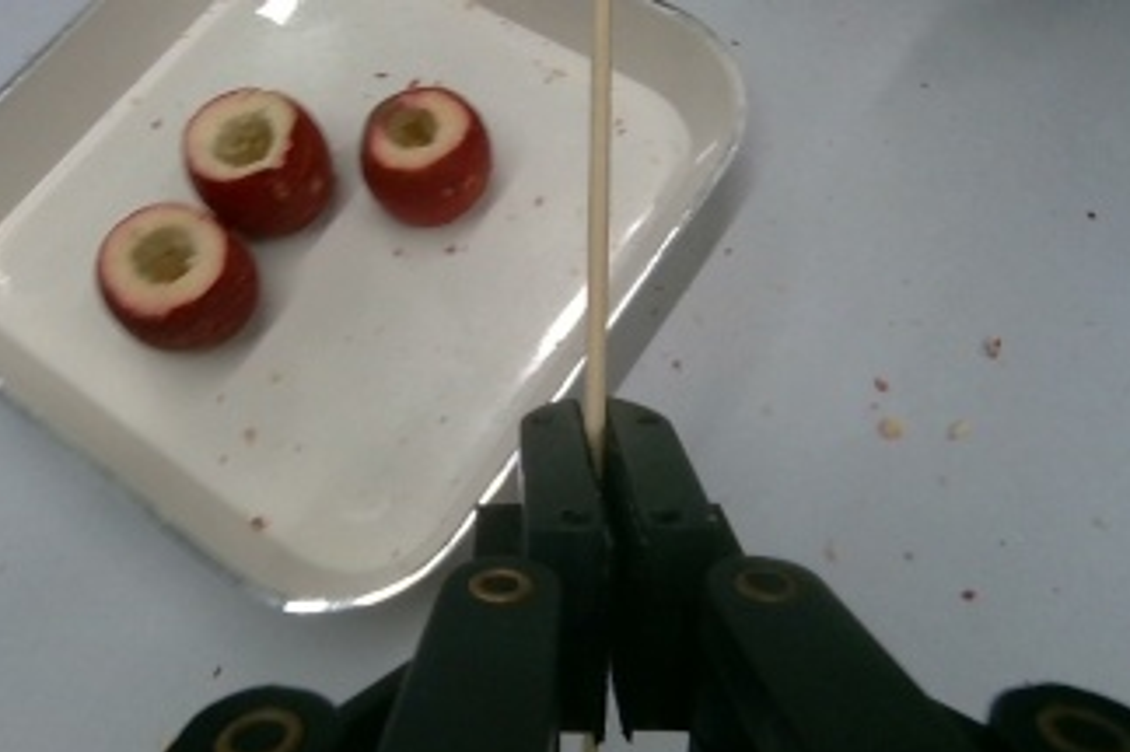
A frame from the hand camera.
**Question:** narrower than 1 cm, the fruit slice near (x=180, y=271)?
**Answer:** No.

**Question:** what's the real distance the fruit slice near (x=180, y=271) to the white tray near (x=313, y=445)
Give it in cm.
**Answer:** 4.6

